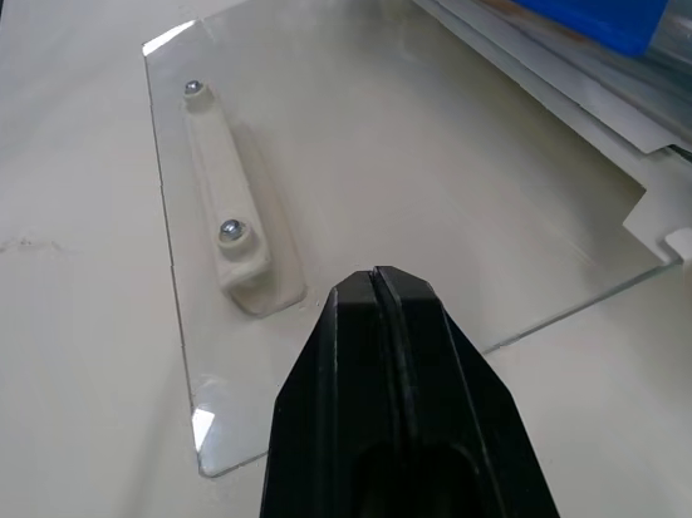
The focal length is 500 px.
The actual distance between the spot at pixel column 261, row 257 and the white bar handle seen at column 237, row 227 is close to 1.3 cm.
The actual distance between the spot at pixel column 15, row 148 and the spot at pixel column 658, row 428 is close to 35.6 cm.
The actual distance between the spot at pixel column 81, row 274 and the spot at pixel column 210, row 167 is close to 8.2 cm.
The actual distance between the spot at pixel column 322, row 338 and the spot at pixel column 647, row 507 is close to 9.6 cm.
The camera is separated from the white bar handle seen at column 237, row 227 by 16.1 cm.
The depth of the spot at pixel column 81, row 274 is 22.0 cm.
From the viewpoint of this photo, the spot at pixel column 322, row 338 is 7.4 cm away.
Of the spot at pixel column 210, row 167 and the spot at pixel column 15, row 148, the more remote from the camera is the spot at pixel column 15, row 148.
